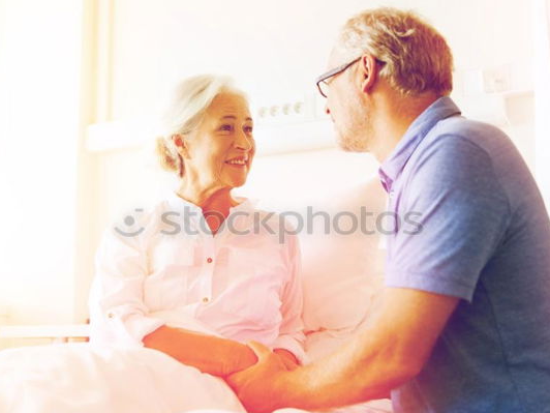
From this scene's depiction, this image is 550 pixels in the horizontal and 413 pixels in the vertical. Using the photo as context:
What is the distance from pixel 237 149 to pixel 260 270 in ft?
1.10

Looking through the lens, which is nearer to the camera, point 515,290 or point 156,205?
point 515,290

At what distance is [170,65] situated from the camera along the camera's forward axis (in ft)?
7.78

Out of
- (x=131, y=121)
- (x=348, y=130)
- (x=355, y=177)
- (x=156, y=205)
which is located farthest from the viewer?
(x=131, y=121)

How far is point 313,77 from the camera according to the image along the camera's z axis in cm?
209

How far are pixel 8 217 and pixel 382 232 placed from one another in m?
1.51

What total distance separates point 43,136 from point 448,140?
6.18 feet

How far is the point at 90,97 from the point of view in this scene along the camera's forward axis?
247 centimetres

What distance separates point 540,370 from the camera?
0.86 meters

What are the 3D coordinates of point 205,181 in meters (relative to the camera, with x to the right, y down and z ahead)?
(-0.17, -0.06, 1.63)

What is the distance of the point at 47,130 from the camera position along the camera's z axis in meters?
2.44

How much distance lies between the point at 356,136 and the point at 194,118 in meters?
0.55

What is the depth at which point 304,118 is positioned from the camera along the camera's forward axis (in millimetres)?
2046

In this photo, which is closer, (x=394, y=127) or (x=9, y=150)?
(x=394, y=127)

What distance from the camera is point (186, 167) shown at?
5.57ft

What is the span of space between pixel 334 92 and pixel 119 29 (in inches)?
57.2

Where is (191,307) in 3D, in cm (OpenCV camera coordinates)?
(-18, 21, 141)

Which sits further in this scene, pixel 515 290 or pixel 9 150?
pixel 9 150

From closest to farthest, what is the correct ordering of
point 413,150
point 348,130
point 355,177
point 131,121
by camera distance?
point 413,150 → point 348,130 → point 355,177 → point 131,121

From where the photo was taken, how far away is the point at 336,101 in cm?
128

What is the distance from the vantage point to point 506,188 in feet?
2.89

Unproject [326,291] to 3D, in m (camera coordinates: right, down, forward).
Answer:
(0.11, 0.19, 1.51)

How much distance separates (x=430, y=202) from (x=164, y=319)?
2.30 feet
